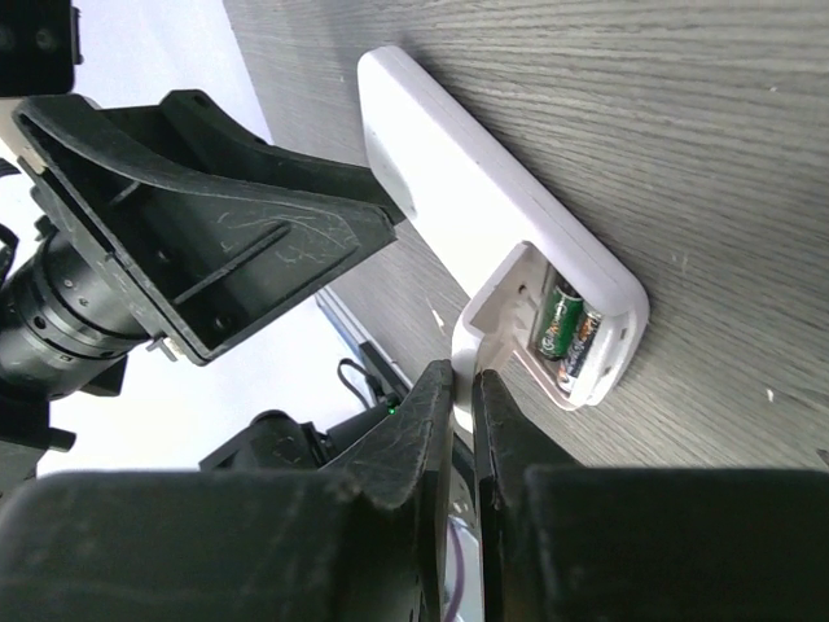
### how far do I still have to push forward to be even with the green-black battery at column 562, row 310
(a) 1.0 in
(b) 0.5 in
b

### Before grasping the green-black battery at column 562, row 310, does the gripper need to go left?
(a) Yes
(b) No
b

